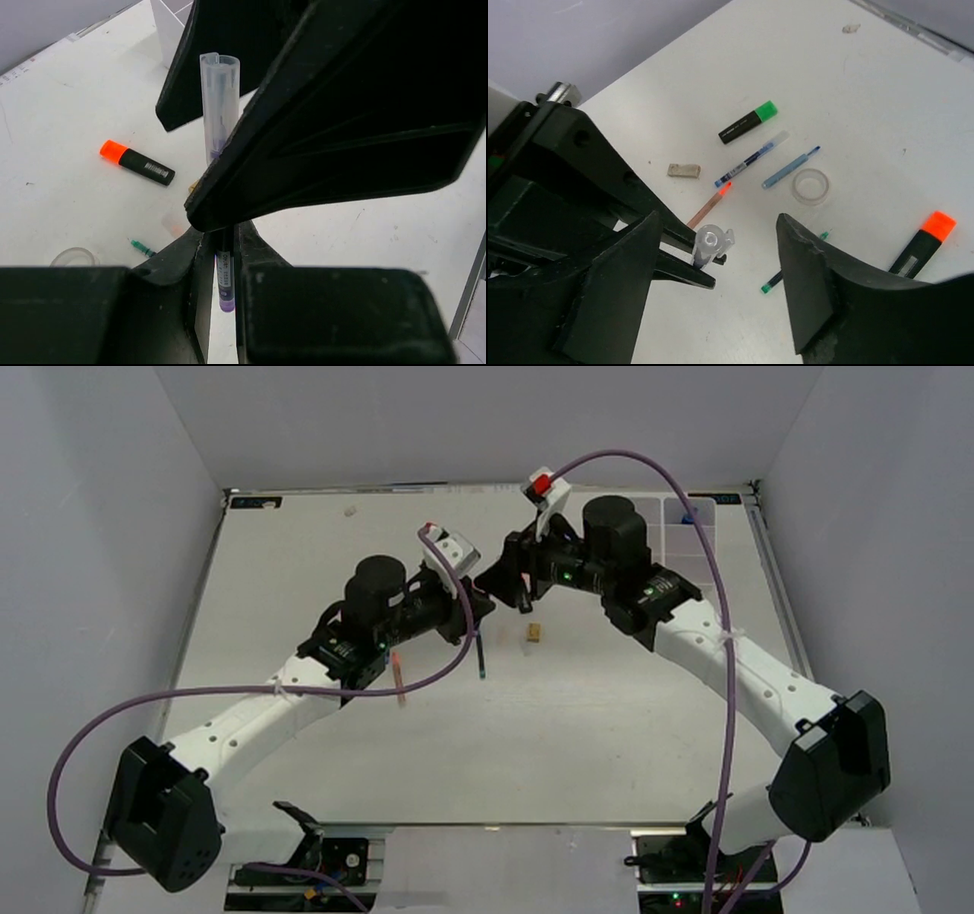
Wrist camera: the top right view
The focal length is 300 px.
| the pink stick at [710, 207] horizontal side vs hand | Left. |
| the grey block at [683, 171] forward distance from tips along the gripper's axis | 25.1 centimetres. |
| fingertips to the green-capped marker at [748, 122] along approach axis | 31.4 centimetres. |
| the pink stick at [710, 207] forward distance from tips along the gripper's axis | 18.3 centimetres. |
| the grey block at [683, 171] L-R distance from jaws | Left by 7.5 centimetres. |
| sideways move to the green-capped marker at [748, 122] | Right by 3.2 centimetres. |
